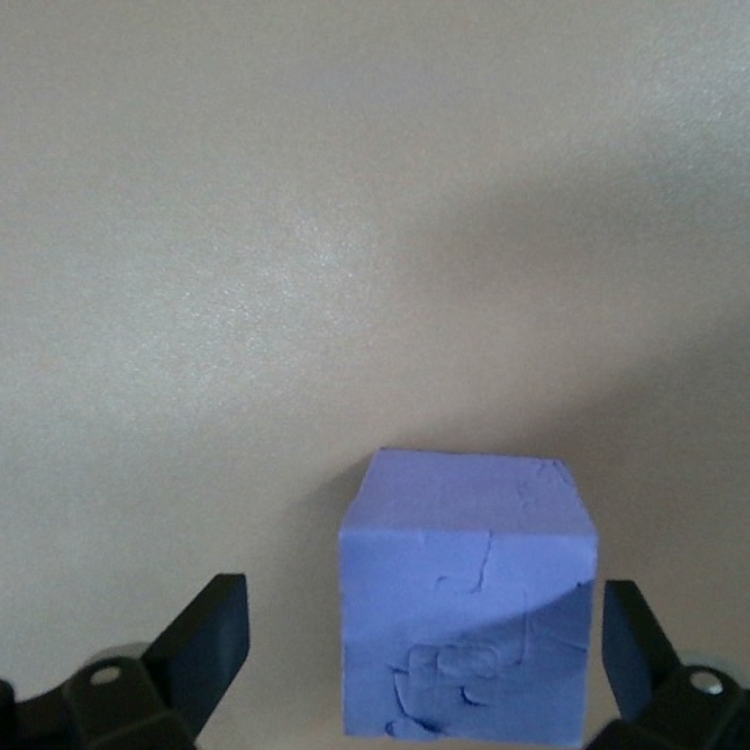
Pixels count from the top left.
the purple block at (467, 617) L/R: right
